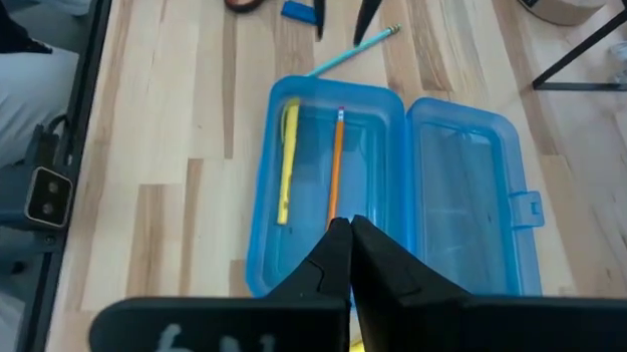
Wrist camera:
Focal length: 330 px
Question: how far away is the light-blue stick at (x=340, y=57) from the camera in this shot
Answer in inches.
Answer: 15.4 inches or so.

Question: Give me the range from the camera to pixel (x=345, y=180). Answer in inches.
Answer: I'd say 13.5 inches.

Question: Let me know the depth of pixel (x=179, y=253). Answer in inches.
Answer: Close to 11.7 inches.

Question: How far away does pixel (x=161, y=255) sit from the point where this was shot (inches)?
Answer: Roughly 11.6 inches from the viewpoint.

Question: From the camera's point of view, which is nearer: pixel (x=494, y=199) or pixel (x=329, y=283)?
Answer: It's pixel (x=329, y=283).

